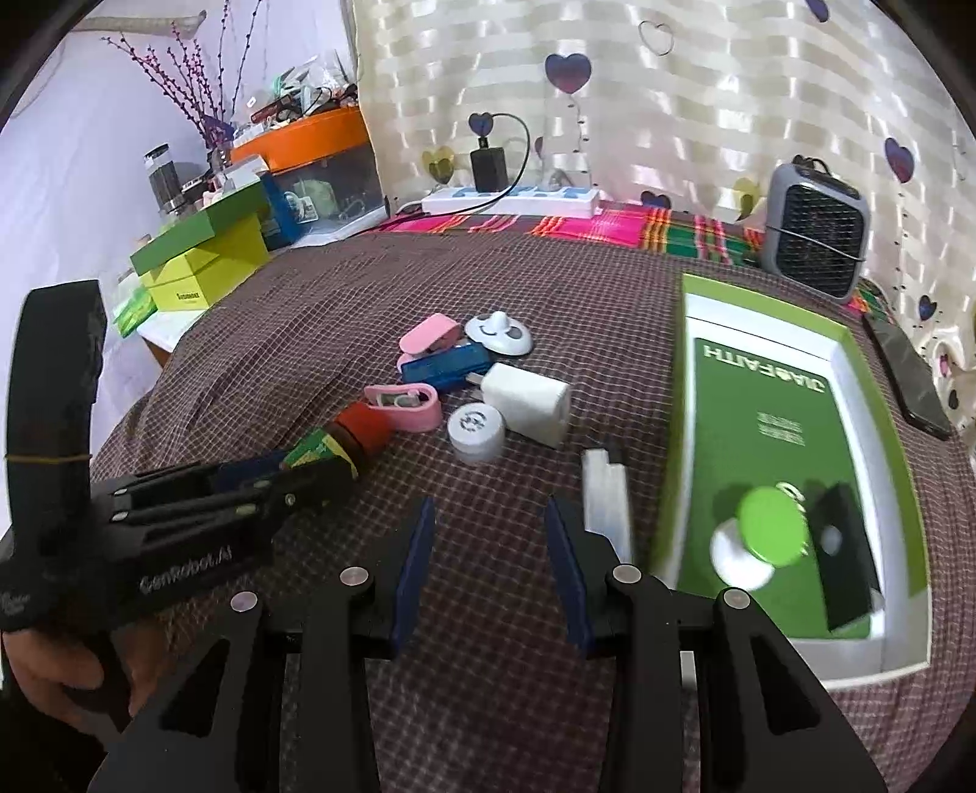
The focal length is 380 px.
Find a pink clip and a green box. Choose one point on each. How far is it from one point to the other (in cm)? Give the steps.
Pink clip: at (404, 405), depth ≈ 20.5 cm
Green box: at (211, 221), depth ≈ 34.2 cm
Difference across the image ≈ 39.0 cm
Depth difference = 34.2 - 20.5 = 13.7 cm
Total distance = sqrt(difference across the image^2 + depth difference^2) = sqrt(39.0^2 + 13.7^2) = 41.3 cm
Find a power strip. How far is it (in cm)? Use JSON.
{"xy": [567, 202], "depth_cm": 41.0}
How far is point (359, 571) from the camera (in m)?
0.08
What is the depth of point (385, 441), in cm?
19.2
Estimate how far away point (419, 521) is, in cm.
9.9
